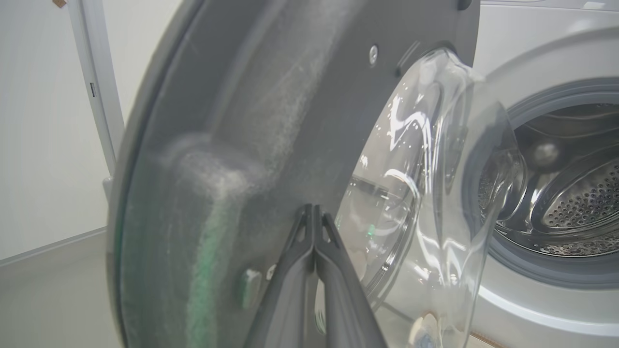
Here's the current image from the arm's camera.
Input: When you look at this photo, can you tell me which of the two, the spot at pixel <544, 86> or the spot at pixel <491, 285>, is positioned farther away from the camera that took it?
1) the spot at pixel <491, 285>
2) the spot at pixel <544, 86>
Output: 1
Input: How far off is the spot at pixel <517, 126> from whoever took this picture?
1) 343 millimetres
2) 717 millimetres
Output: 1
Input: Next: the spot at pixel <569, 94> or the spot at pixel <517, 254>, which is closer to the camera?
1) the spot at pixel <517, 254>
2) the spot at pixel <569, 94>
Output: 2
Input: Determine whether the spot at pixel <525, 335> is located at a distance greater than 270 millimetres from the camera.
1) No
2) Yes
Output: 2
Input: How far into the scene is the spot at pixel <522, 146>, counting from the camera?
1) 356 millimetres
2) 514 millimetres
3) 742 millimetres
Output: 1
